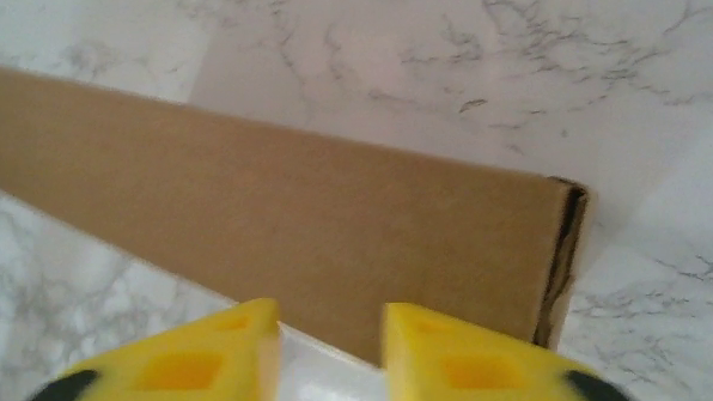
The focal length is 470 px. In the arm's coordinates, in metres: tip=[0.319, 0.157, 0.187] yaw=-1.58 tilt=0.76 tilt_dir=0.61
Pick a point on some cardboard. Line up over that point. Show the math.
Cardboard: at (336, 228)
Spot straight below the gripper: (361, 313)
Gap right in the picture: about -0.006 m
Gap up in the picture: about 0.019 m
Picture right, in the arm's axes = (cos(yaw), sin(yaw)) = (cos(-1.58), sin(-1.58)) = (-0.009, -1.000)
Picture up, in the arm's axes = (-sin(yaw), cos(yaw)) = (1.000, -0.009)
Move = gap right * picture right + gap up * picture up = -0.006 * (-0.009, -1.000) + 0.019 * (1.000, -0.009) = (0.019, 0.006) m
Goal = tip + move = (0.319, 0.157) + (0.019, 0.006) = (0.338, 0.163) m
Length of the move = sqrt(0.019^2 + 0.006^2) = 0.01992 m
Lined up before the move (within 0.02 m)? 0.01992 < 0.02, so yes
